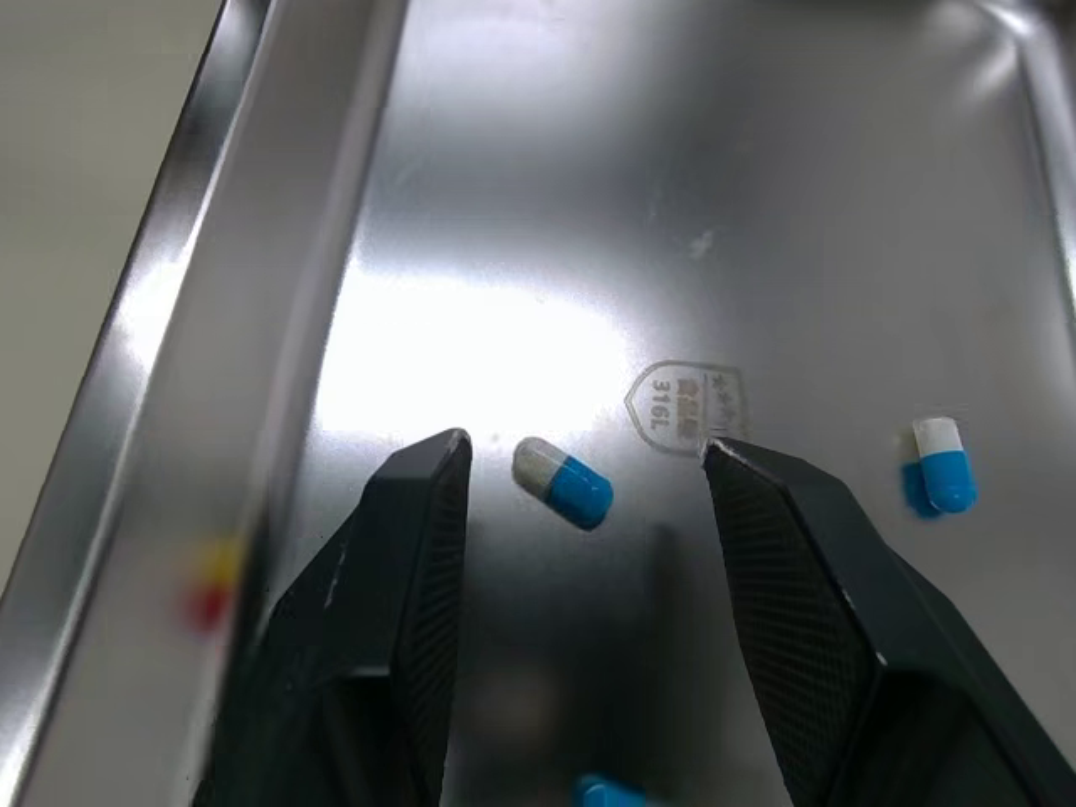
Q1. i need the depth for the capsule seen at <555, 478>
A. 79 millimetres
B. 38 millimetres
C. 55 millimetres
D. 113 millimetres
A1. D

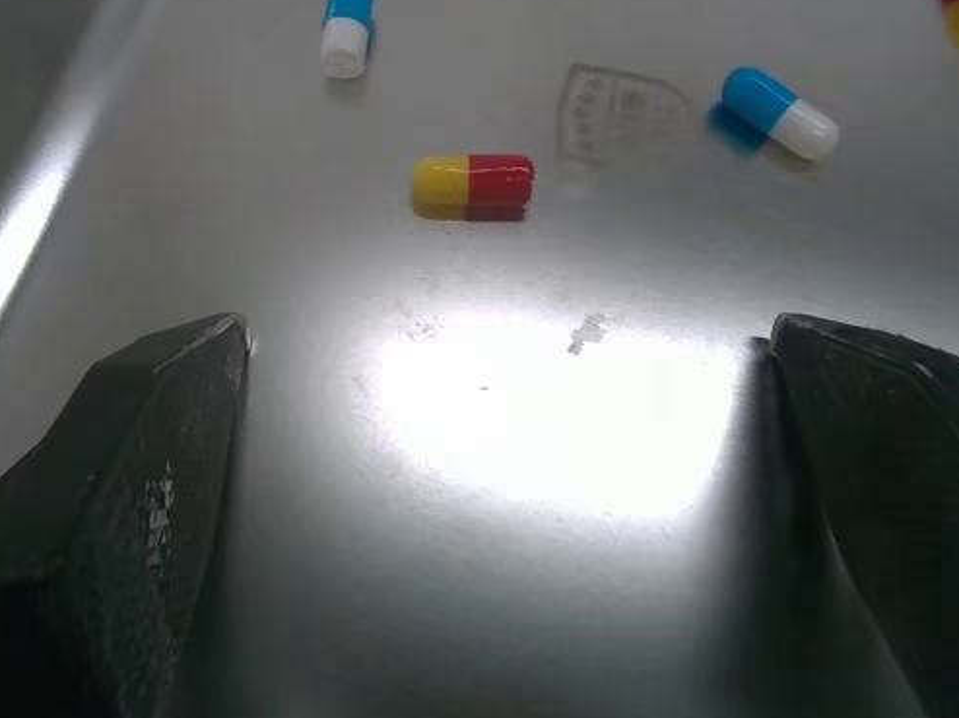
Q2. i need the depth for the red-yellow capsule seen at <486, 179>
A. 50 millimetres
B. 109 millimetres
A2. B

